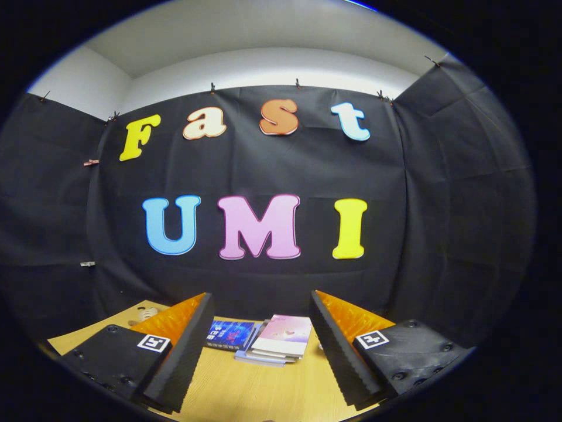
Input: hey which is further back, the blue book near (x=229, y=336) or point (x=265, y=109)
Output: point (x=265, y=109)
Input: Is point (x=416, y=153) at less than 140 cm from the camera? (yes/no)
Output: yes
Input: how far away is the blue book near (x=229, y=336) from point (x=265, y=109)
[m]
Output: approx. 1.18 m
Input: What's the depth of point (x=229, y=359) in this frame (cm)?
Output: approx. 42 cm
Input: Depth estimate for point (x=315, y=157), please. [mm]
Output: approx. 875 mm
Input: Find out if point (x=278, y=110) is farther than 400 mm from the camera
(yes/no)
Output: yes
